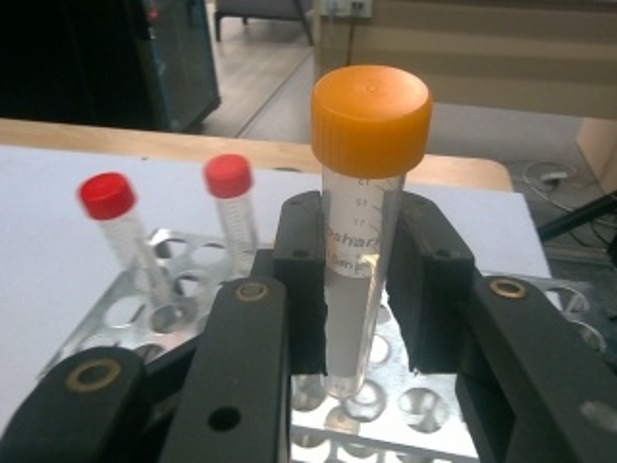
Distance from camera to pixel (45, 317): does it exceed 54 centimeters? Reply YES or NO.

NO.

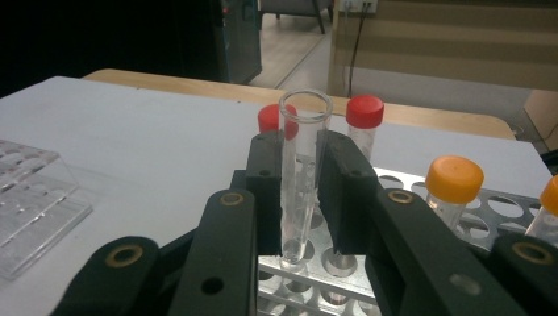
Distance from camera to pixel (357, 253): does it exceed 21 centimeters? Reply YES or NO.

NO.

